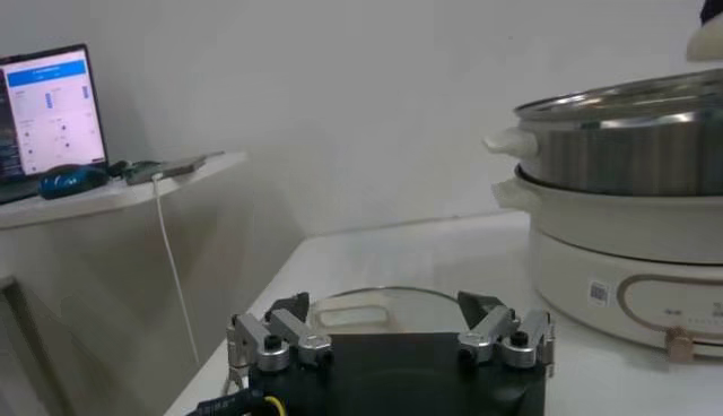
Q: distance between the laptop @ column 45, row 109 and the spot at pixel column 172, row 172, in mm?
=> Roughly 484 mm.
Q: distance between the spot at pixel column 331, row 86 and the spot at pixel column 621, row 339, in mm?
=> Roughly 611 mm.
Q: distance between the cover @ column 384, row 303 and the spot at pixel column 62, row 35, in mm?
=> Roughly 903 mm.
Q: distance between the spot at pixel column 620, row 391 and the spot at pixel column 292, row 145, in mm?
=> Roughly 660 mm.
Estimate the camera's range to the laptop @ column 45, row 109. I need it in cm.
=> 71.5 cm from the camera.
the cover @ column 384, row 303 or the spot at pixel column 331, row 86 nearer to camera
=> Closer: the cover @ column 384, row 303
